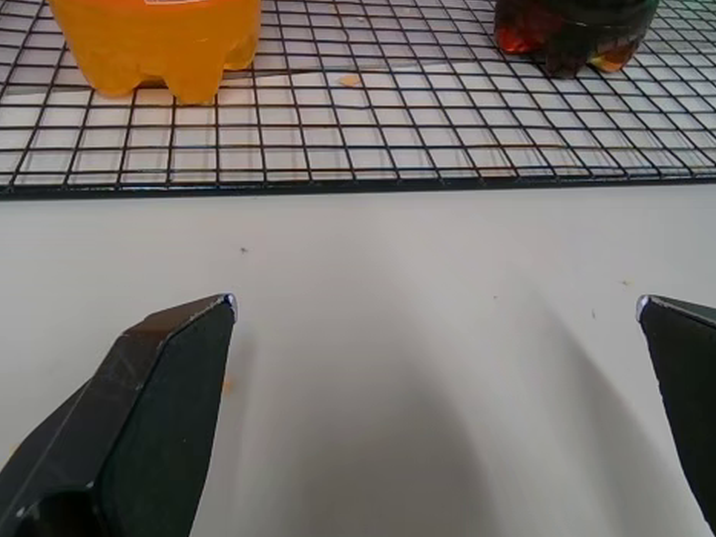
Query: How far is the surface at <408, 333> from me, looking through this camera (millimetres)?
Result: 147 millimetres.
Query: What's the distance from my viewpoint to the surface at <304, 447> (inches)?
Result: 4.8 inches.
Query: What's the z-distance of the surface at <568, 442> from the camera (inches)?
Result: 5.1 inches.
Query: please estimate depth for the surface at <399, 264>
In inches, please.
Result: 6.5 inches.
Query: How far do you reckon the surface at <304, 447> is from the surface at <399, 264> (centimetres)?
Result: 6.0 centimetres.
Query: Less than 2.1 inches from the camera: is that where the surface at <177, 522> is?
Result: No.
